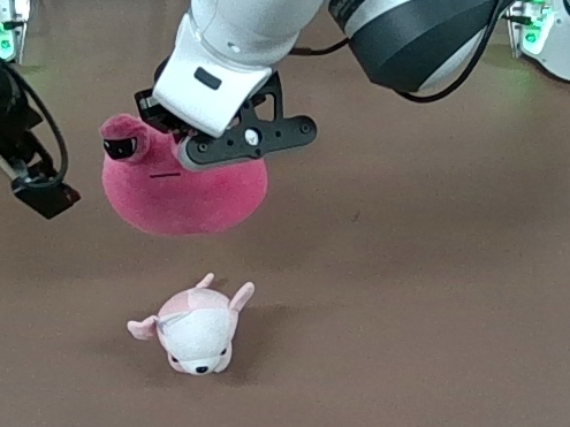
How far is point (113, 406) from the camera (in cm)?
109.9
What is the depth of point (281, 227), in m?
1.192
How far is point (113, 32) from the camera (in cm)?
133.3
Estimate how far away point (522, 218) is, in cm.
118.5
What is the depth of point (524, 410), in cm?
107.9
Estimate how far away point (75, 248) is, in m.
1.189
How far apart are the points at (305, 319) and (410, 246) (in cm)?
20.4
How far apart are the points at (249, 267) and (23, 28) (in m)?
0.614
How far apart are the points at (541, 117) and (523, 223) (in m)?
0.205
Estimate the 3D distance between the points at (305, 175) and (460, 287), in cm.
30.2
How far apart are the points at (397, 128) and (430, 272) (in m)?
0.263
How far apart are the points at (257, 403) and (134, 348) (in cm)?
20.1
